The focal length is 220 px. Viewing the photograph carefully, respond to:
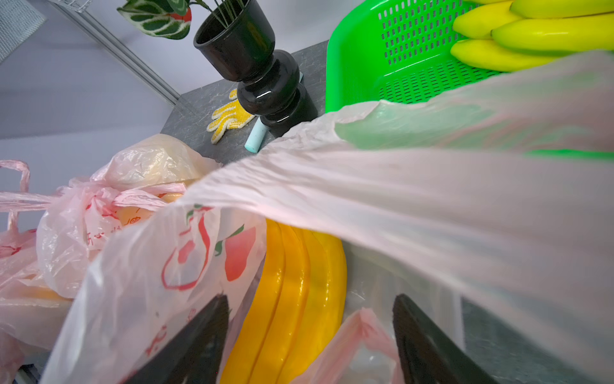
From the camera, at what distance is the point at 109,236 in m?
0.275

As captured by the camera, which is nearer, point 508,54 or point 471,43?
point 508,54

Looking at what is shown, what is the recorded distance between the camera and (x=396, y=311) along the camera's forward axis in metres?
0.094

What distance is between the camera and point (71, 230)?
10.92 inches

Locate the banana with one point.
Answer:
(292,266)

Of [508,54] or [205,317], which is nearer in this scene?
[205,317]

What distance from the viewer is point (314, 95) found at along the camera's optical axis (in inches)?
16.20

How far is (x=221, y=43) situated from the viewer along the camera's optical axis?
0.786 ft

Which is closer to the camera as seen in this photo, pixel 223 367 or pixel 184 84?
pixel 223 367

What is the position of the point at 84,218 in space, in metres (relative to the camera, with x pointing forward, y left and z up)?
(0.283, 0.296, -0.040)

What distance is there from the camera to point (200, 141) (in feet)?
1.721

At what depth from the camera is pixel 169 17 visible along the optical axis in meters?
0.211

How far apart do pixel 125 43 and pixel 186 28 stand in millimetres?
596

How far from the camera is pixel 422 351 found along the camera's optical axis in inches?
2.87

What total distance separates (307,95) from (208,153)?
26.7 cm

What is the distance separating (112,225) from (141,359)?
0.198 m

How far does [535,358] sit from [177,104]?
888mm

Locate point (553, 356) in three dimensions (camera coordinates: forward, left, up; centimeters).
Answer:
(15.8, -18.0, -11.7)
